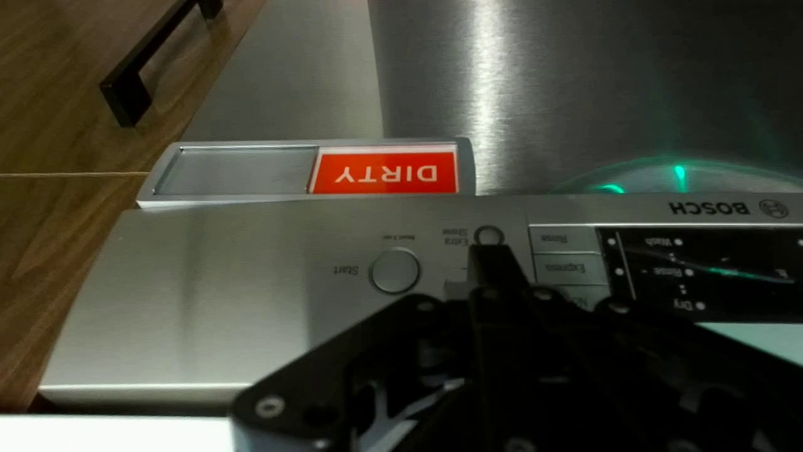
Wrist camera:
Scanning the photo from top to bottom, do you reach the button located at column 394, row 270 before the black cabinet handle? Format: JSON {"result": "no"}
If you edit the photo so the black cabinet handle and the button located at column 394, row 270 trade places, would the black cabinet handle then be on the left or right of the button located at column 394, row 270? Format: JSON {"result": "right"}
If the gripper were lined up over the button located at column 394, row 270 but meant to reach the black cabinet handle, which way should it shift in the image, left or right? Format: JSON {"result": "left"}
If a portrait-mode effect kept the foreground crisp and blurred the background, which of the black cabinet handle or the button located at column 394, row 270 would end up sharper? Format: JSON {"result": "the button"}
